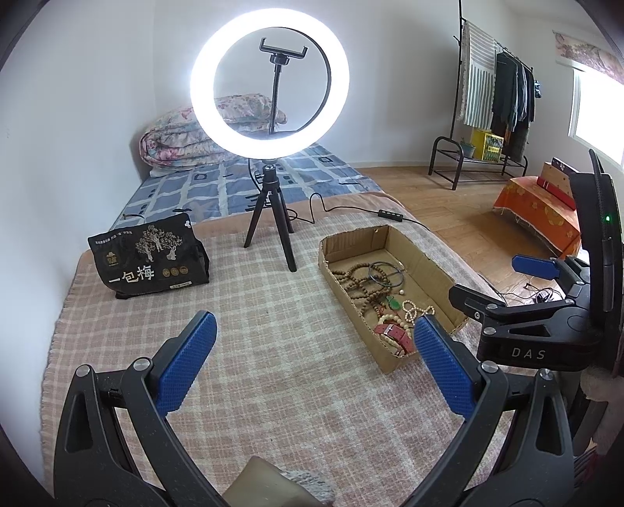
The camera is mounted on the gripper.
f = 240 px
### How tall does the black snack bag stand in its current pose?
About 13.7 centimeters.

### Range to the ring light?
About 28.5 centimeters.

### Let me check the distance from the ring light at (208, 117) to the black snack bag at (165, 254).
About 25.1 centimeters.

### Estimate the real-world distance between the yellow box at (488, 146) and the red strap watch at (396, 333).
About 224.7 centimeters.

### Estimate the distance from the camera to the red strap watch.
About 28.2 centimeters.

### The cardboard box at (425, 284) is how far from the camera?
About 41.0 centimeters.

